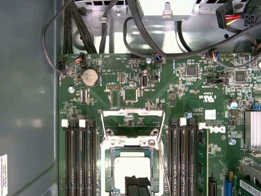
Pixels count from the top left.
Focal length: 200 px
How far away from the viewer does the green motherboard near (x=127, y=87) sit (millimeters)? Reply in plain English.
The depth of the green motherboard near (x=127, y=87) is 246 millimeters.
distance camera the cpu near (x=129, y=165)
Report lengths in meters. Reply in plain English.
The camera sees the cpu near (x=129, y=165) at a depth of 0.233 meters.
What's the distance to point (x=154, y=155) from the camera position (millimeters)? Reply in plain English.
Looking through the camera, point (x=154, y=155) is about 240 millimeters away.
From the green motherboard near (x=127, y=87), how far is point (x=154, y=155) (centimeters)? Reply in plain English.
Straight-line distance, the green motherboard near (x=127, y=87) to point (x=154, y=155): 8.7 centimeters.
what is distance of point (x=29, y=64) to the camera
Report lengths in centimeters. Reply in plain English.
From the viewpoint of this photo, point (x=29, y=64) is 18.0 centimeters away.
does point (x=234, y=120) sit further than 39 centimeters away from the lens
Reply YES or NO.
NO
